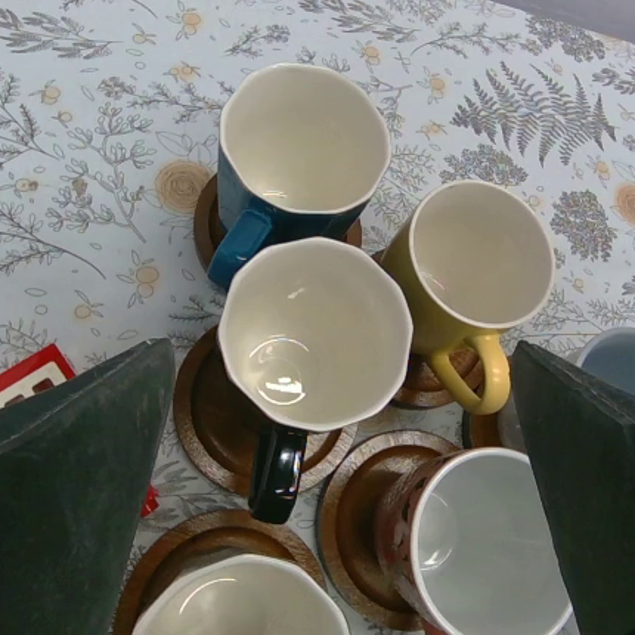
Query: To grab the cup seen at (x=303, y=136), do I steer left or right?
Result: I'd say left.
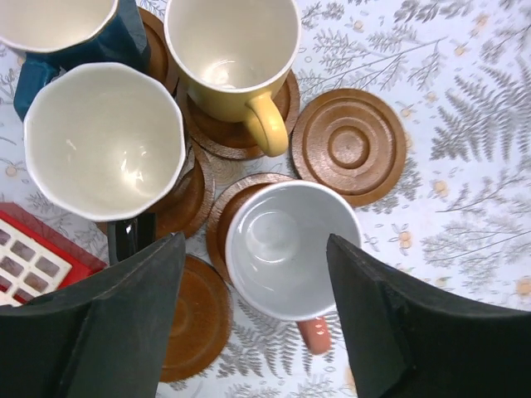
Query: To grab the cup seen at (x=280, y=228), do I steer left or right?
Result: I'd say right.
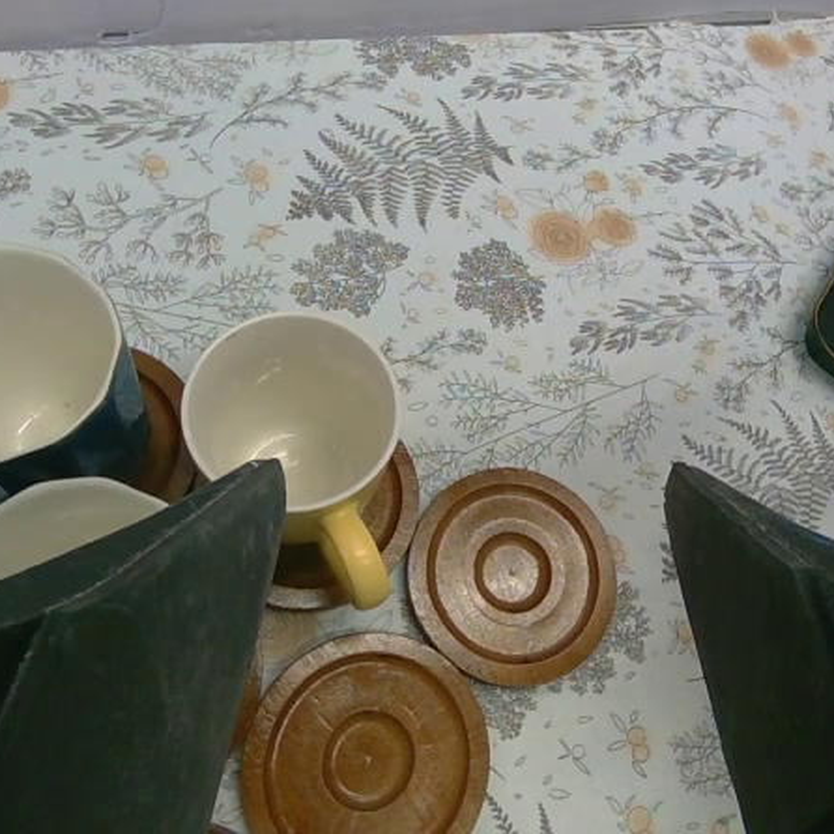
Query: To grab the cup seen at (x=287, y=386), do I steer left or right?
Result: I'd say left.
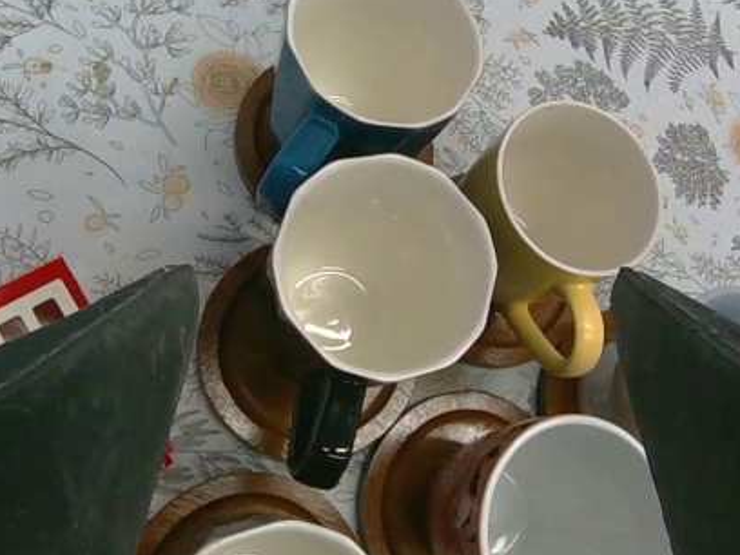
Query: To grab the brown coaster seen at (x=445, y=421), do I steer left or right?
Result: I'd say right.
